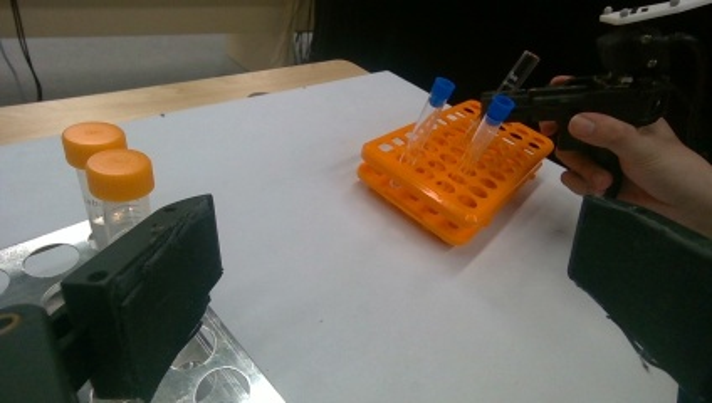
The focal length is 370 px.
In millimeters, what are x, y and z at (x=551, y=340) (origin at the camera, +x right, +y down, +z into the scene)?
(150, 106, 276)

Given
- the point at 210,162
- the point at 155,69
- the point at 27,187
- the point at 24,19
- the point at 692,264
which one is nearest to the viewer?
the point at 692,264

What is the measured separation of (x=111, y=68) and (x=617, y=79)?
2066 mm

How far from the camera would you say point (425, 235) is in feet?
1.100

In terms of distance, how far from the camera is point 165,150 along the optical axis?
34.1cm

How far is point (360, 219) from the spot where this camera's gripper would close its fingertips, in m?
0.221

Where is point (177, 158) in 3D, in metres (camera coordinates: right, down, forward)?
(-0.165, -0.040, 0.335)

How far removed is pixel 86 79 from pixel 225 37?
30.31 inches

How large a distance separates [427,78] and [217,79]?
0.924 meters

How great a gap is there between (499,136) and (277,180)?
0.848ft

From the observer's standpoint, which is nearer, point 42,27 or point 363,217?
point 363,217

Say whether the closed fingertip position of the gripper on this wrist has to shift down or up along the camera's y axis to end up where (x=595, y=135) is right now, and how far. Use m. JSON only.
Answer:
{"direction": "up", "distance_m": 0.054}

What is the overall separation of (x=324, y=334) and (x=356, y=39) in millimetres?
1376

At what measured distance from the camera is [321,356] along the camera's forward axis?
226 mm

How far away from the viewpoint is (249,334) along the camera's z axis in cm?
22.5

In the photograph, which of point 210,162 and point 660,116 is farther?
point 210,162

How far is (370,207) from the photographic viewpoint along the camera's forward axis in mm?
348

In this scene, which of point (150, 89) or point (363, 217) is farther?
point (150, 89)

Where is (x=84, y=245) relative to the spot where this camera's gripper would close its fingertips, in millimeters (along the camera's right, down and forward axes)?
(-131, 18, 51)

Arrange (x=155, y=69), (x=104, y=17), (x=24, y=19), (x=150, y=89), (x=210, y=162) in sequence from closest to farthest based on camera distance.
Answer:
(x=210, y=162)
(x=150, y=89)
(x=24, y=19)
(x=104, y=17)
(x=155, y=69)

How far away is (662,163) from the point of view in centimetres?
28.4

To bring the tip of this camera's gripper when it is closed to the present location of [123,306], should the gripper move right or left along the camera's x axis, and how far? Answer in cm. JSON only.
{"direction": "left", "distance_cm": 4.7}

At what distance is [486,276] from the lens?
1.028ft

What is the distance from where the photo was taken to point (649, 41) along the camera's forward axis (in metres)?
0.274

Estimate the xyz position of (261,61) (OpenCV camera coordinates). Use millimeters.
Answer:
(-499, -740, 1916)

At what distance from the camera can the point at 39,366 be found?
44 millimetres

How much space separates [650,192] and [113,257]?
1.222 feet
